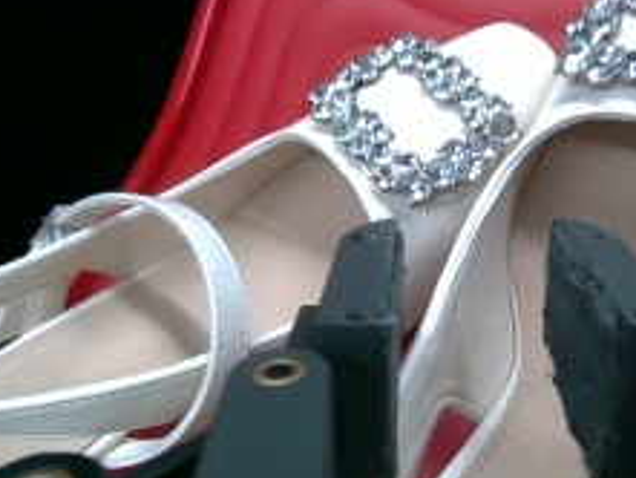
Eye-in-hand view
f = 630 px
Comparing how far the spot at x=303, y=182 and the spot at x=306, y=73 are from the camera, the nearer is the spot at x=303, y=182.
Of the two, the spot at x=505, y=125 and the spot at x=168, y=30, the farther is the spot at x=168, y=30.
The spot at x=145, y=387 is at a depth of 14.6 centimeters.
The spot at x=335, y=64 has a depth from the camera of 24.2 centimeters.
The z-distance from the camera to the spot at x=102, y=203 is 17.5 centimeters.
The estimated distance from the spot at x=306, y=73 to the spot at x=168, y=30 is 105.5 centimeters.
